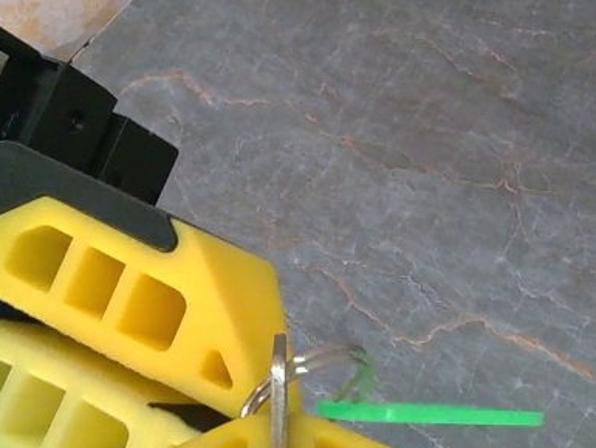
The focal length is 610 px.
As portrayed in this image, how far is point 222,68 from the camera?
0.563 m

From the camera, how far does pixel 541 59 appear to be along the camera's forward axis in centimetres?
43.0

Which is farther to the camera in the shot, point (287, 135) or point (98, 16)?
point (98, 16)

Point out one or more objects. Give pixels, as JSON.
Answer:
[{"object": "wire keyring", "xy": [330, 360]}, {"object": "green-headed key", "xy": [428, 416]}]

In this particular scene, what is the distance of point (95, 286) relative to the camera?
0.353ft

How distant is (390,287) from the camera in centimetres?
42.3

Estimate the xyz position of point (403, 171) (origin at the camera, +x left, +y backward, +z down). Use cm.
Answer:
(-7.7, -44.8, -3.9)

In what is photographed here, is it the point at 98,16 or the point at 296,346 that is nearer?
the point at 296,346

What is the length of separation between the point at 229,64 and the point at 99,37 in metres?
0.193

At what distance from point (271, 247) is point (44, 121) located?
34.0 centimetres

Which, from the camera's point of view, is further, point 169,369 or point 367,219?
point 367,219

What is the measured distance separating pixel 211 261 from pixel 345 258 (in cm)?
34.5

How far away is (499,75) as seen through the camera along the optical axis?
0.440 meters

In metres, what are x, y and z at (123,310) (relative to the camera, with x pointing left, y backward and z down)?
(0.030, -0.103, 0.015)

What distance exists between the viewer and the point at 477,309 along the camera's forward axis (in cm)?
39.3

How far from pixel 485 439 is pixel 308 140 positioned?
0.257 metres

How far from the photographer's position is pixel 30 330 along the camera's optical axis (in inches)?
4.45

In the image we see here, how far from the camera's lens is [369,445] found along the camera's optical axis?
0.081 metres
